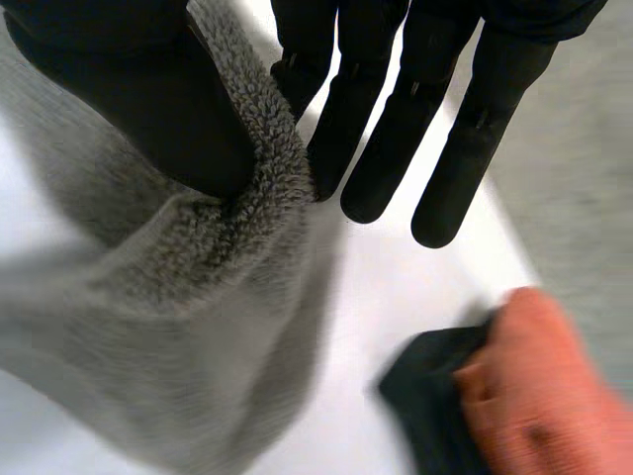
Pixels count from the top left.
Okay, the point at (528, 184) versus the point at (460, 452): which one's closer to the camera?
The point at (460, 452)
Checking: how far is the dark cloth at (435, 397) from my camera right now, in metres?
0.272 m
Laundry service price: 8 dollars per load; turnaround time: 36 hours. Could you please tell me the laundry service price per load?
8 dollars per load
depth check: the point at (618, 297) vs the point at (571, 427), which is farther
The point at (618, 297)
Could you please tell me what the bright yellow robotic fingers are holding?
The fingers are black; they're holding grey cloth.
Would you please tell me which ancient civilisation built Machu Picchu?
The Inca
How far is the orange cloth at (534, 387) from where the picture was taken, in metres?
0.239 m
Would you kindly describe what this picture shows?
A black robotic hand grips a fuzzy grey cloth over a white surface, with blurry orange-red and black items that look like fabric at the lower right.
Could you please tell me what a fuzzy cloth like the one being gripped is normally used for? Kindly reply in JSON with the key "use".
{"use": "wiping or drying things"}
